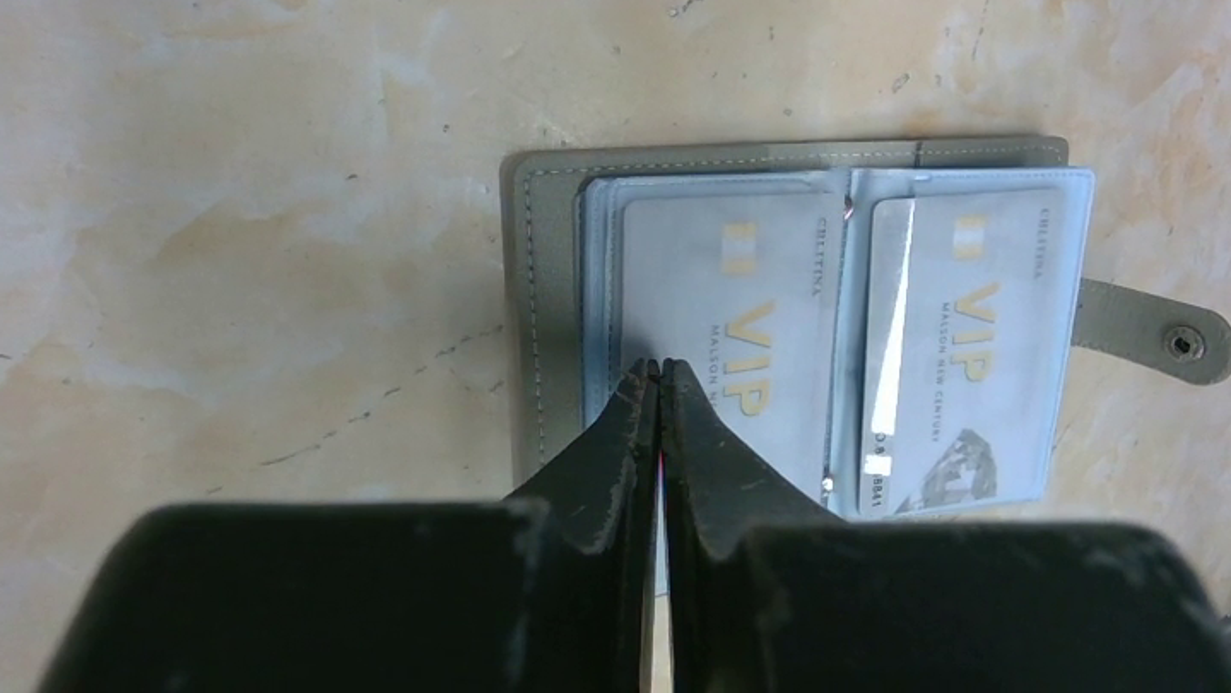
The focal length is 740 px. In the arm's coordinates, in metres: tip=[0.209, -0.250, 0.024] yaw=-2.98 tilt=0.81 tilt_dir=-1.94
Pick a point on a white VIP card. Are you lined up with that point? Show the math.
White VIP card: pixel (729, 257)
Spot straight below the gripper: (627, 360)
Gap right in the image ≈ 0.016 m
Gap up in the image ≈ 0.024 m
Image right, in the arm's axes = (cos(yaw), sin(yaw)) = (cos(-2.98), sin(-2.98)) = (-0.987, -0.161)
Image up, in the arm's axes = (-sin(yaw), cos(yaw)) = (0.161, -0.987)
Move = gap right × image right + gap up × image up = 0.016 × (-0.987, -0.161) + 0.024 × (0.161, -0.987) = (-0.012, -0.026) m
New position = tip + move = (0.209, -0.250) + (-0.012, -0.026) = (0.197, -0.276) m
Distance to move = √((-0.012)² + (-0.026)²) = 0.029 m
Lined up (within 0.02 m)? 0.029 ≥ 0.02, so no
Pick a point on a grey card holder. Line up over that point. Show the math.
Grey card holder: pixel (1156, 332)
Spot straight below the gripper: (627, 360)
Gap right in the image ≈ 0.143 m
Gap up in the image ≈ -0.003 m
Image right, in the arm's axes = (cos(yaw), sin(yaw)) = (cos(-2.98), sin(-2.98)) = (-0.987, -0.161)
Image up, in the arm's axes = (-sin(yaw), cos(yaw)) = (0.161, -0.987)
Move = gap right × image right + gap up × image up = 0.143 × (-0.987, -0.161) + (-0.003) × (0.161, -0.987) = (-0.142, -0.020) m
New position = tip + move = (0.209, -0.250) + (-0.142, -0.020) = (0.067, -0.270) m
Distance to move = √((-0.142)² + (-0.020)²) = 0.143 m
Lined up before moving (within 0.02 m)? 0.143 ≥ 0.02, so no
